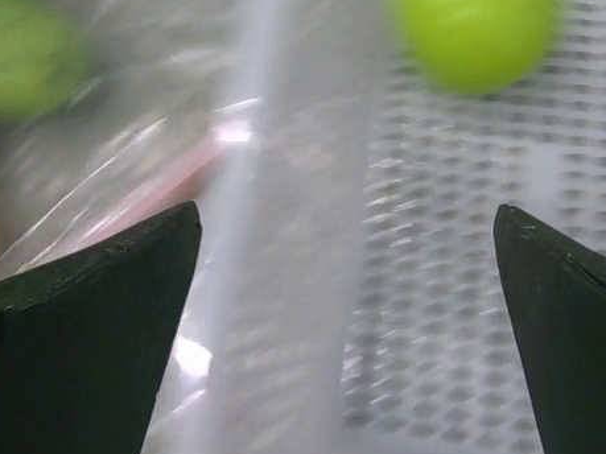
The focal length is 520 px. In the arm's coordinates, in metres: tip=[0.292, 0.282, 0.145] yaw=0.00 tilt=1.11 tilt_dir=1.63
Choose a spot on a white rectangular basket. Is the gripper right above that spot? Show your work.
White rectangular basket: pixel (357, 335)
Where the gripper would land: (384, 245)
Offset right in the picture: about -0.014 m
Offset up in the picture: about -0.046 m
Picture right, in the arm's axes = (cos(yaw), sin(yaw)) = (cos(0.00), sin(0.00)) = (1.000, 0.000)
Picture up, in the arm's axes = (-sin(yaw), cos(yaw)) = (0.000, 1.000)
Move = offset right * picture right + offset up * picture up = -0.014 * (1.000, 0.000) + (-0.046) * (0.000, 1.000) = (-0.014, -0.046) m
Target = tip + move = (0.292, 0.282) + (-0.014, -0.046) = (0.278, 0.236) m
Length of the move = sqrt((-0.014)^2 + (-0.046)^2) = 0.048 m
Lined up (within 0.02 m)? 0.048 >= 0.02, so no
